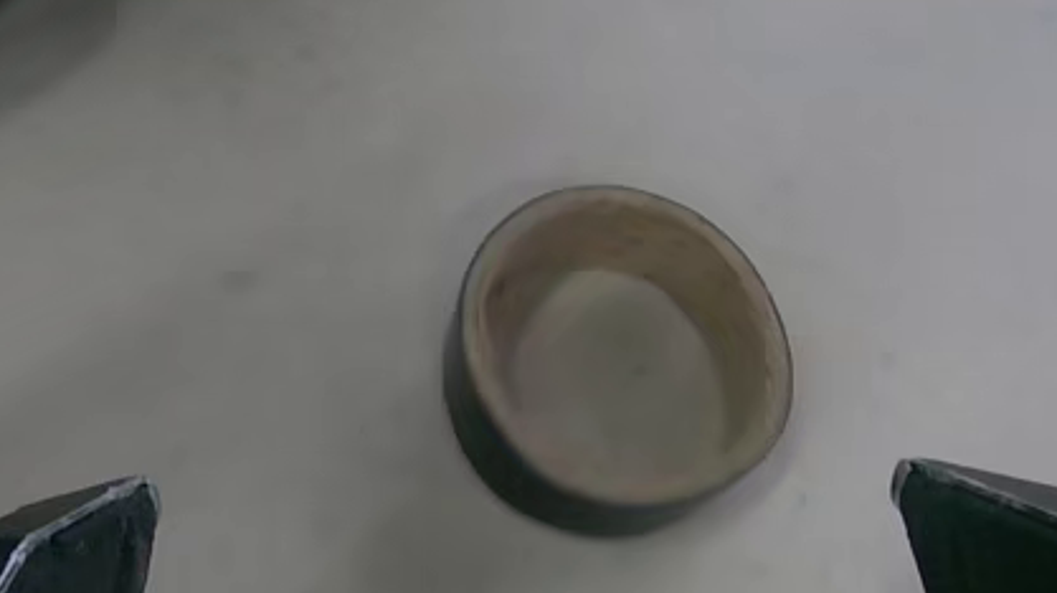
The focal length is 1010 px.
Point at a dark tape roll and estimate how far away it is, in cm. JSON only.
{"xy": [619, 229], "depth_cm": 15.8}
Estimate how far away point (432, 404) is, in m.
0.15
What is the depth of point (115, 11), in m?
0.17
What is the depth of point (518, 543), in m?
0.14
